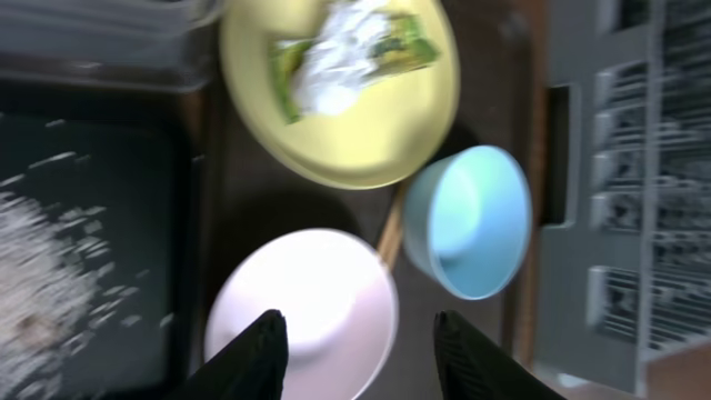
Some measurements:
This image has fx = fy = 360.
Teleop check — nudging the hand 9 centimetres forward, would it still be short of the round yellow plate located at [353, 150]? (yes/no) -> yes
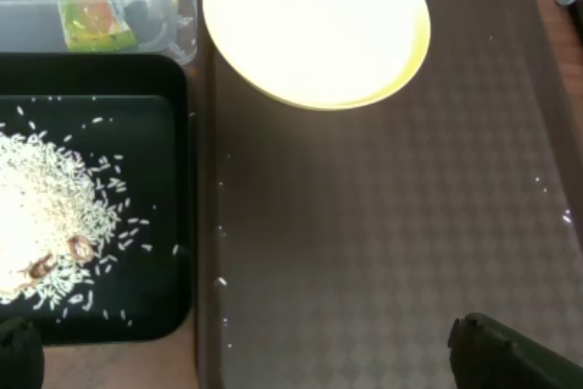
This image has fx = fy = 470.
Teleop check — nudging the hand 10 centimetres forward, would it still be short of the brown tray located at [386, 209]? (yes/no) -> yes
